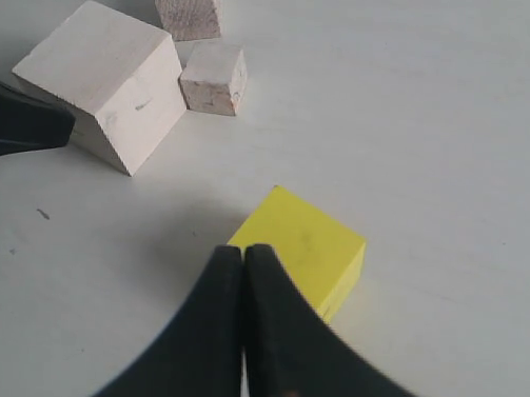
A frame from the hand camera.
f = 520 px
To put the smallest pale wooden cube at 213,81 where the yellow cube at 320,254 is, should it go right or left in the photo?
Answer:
right
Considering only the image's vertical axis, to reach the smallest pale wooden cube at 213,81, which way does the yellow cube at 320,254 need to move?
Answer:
up
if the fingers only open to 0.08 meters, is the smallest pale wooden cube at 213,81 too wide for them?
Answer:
no
